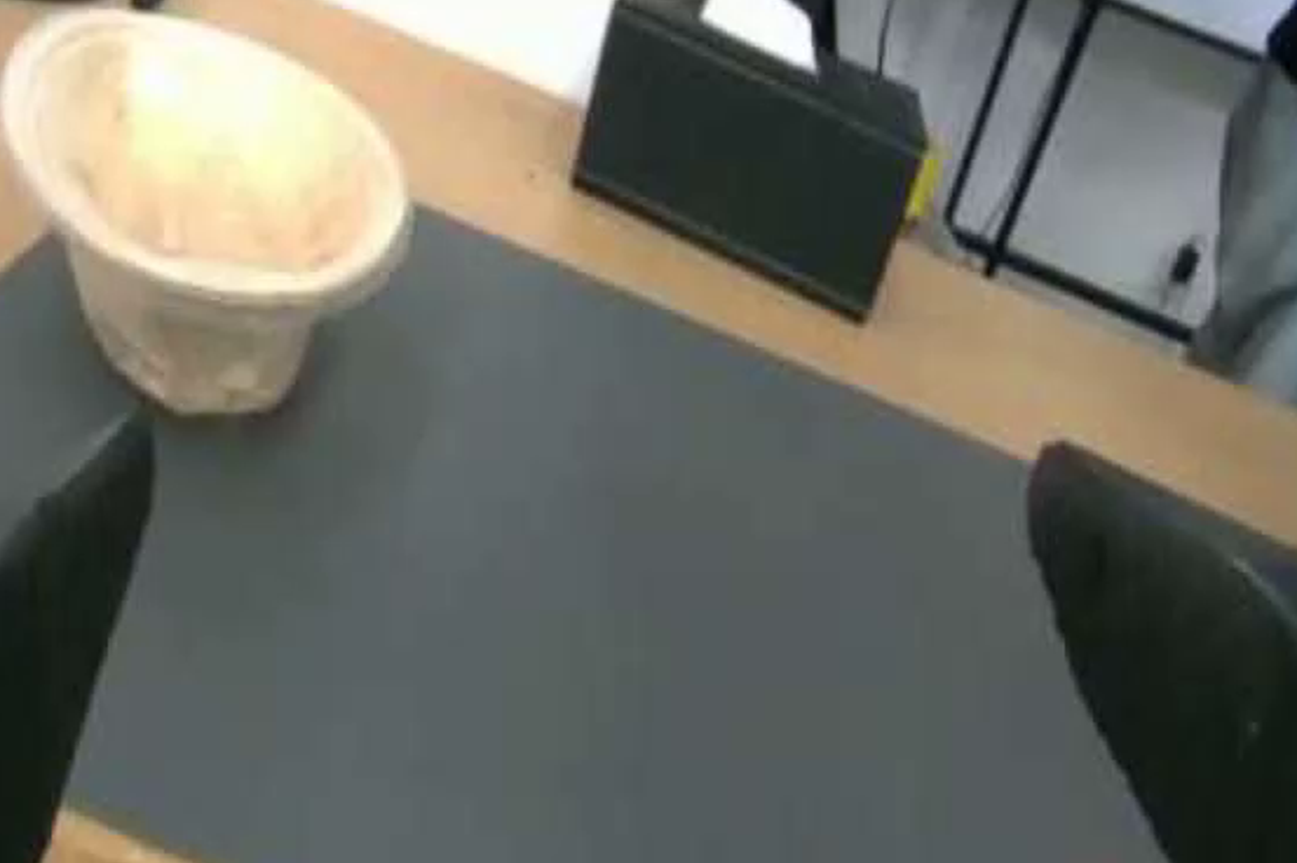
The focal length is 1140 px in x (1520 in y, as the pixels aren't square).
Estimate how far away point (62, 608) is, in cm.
11.2
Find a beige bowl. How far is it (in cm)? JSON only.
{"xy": [223, 193], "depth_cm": 48.4}
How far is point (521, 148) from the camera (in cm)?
72.0
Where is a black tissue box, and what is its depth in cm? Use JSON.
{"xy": [786, 170], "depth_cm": 66.2}
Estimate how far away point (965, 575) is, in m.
0.51
